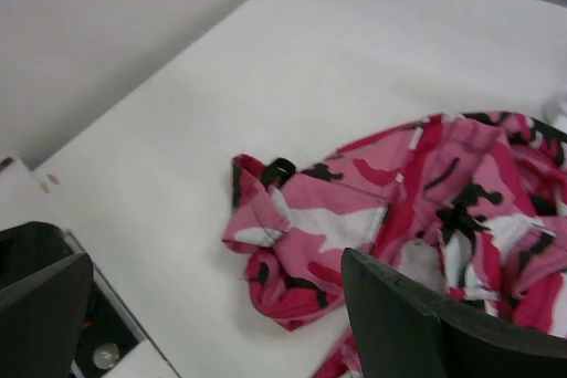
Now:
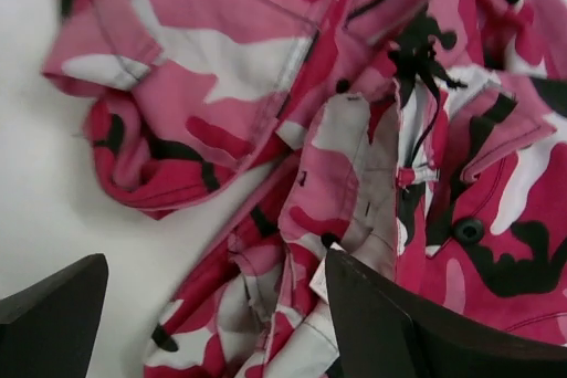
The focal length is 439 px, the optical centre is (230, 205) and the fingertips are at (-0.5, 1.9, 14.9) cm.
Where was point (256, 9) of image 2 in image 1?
[348, 193]
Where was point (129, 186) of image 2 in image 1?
[271, 306]
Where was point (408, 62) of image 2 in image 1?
[448, 217]
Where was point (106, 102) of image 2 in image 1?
[258, 255]
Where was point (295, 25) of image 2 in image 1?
[373, 201]
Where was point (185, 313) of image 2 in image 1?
out of view
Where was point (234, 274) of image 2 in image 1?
[343, 371]
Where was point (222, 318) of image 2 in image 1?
out of view
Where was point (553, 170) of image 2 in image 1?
out of view
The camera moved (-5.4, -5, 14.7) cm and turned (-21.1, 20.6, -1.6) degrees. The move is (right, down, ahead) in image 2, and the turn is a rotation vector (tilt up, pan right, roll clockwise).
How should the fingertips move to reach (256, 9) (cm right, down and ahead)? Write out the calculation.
Match in image 1: (348, 193)
Lens distortion: small
Corrected for the turn = (348, 193) rotated by (21.1, -20.6, 1.6) degrees = (191, 24)
Shift in x = 191 - 256 = -65 px
Pixels from centre = 191 - 230 = -39 px
Depth = (focal length * move right - pixels from centre * move ahead) / shift = (439 * (-5.4) - (-39) * 14.7) / (-65) = (-2370.6 - (-573.3)) / (-65) = -1797.3 / (-65) = 27.7 cm
Right of the camera = (x - centre x) * depth / focal length = (256 - 230) * 27.7 / 439 = 1.6 cm
Down from the camera = (y - centre y) * depth / focal length = (9 - 205) * 27.7 / 439 = -12.4 cm
Offset = (right, down, depth) - fingertips = (1.6, -12.4, 27.7) - (-0.5, 1.9, 14.9) = (2.1, -14.3, 12.8) cm
Between the fingers? no
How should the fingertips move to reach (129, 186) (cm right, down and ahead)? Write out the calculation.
Match in image 1: (271, 306)
Lens distortion: small
Corrected for the turn = (271, 306) rotated by (21.1, -20.6, 1.6) degrees = (108, 140)
Shift in y = 140 - 186 = -46 px
Pixels from centre = 140 - 205 = -65 px
Depth = (focal length * move down - pixels from centre * move ahead) / shift = (439 * (-5) - (-65) * 14.7) / (-46) = (-2195 - (-955.5)) / (-46) = -1239.5 / (-46) = 26.9 cm
Right of the camera = (x - centre x) * depth / focal length = (129 - 230) * 26.9 / 439 = -6.2 cm
Down from the camera = (y - centre y) * depth / focal length = (186 - 205) * 26.9 / 439 = -1.2 cm
Offset = (right, down, depth) - fingertips = (-6.2, -1.2, 26.9) - (-0.5, 1.9, 14.9) = (-5.7, -3.1, 12.0) cm
Between the fingers? no
